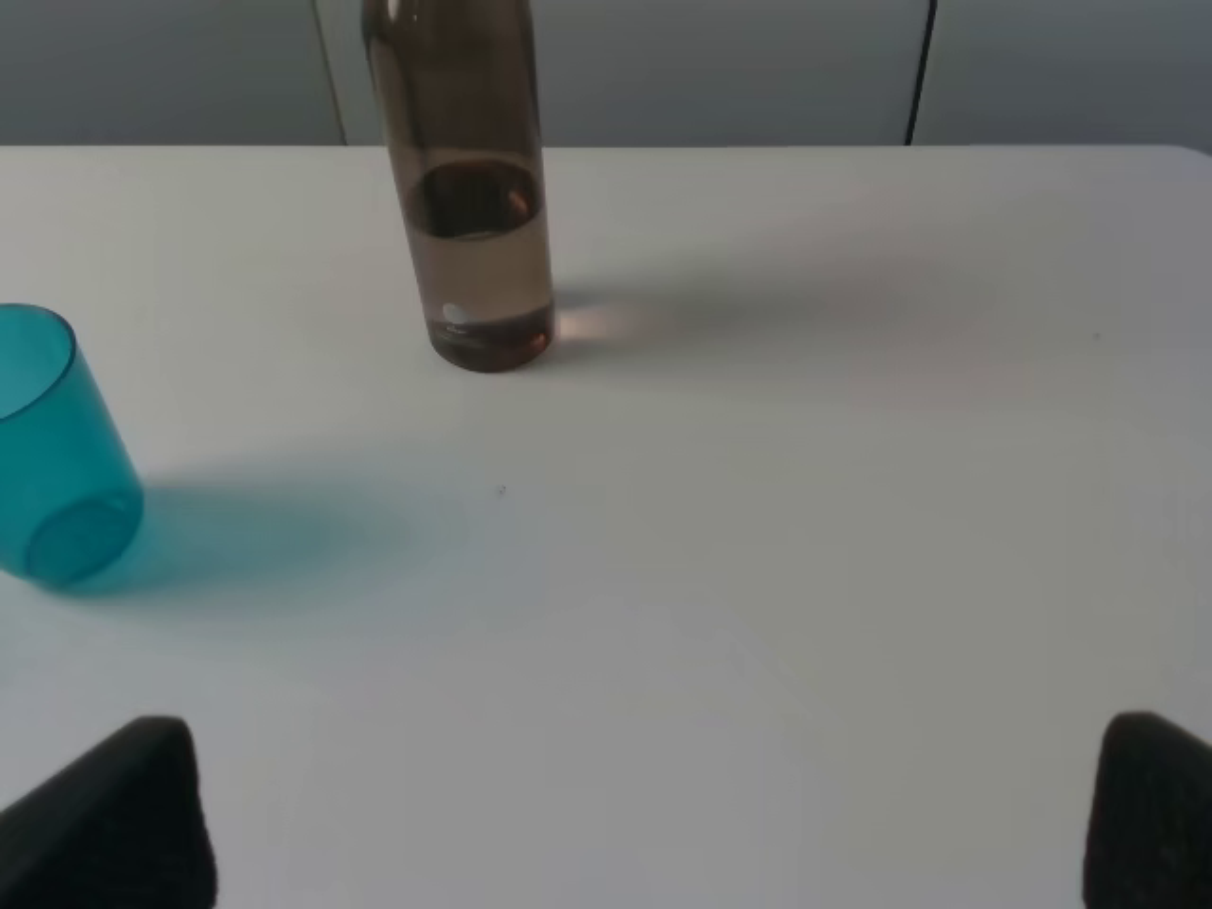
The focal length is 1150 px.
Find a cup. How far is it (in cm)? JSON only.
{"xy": [69, 483], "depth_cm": 43.5}
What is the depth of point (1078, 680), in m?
0.432
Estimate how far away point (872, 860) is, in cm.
38.4
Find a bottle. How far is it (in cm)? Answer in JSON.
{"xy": [451, 61], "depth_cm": 43.8}
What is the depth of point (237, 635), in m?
0.452
